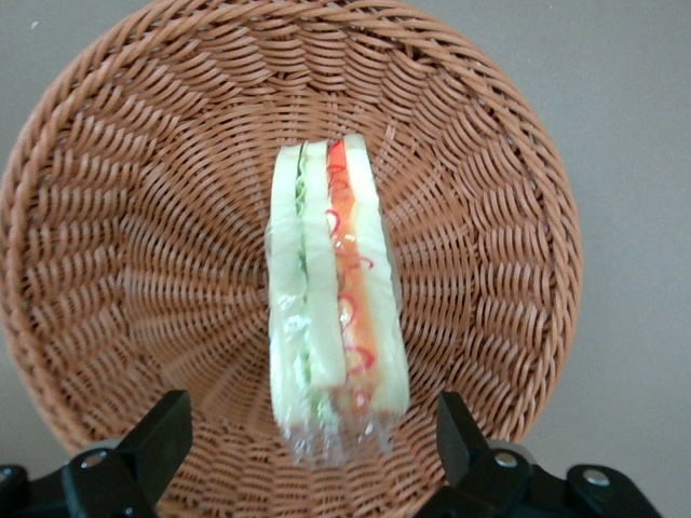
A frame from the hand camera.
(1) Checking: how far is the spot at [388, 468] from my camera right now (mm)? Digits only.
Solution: 251
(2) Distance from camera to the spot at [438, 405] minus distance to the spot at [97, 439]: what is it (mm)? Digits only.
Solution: -86
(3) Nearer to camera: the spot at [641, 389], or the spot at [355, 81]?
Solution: spot at [355, 81]
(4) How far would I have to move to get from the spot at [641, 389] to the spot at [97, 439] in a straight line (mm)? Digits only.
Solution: 332
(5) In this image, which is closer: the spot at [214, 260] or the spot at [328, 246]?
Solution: spot at [328, 246]
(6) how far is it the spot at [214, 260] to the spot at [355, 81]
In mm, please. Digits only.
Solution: 129
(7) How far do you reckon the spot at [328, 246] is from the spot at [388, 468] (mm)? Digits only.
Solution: 154
